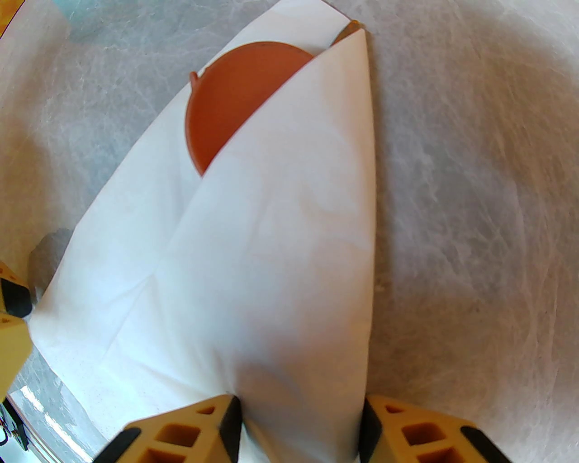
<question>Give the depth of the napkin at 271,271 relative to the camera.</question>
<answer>7.1 centimeters</answer>
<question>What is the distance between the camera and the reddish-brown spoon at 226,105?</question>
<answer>6.8 centimeters</answer>
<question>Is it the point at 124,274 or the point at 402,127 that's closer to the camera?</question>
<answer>the point at 402,127</answer>
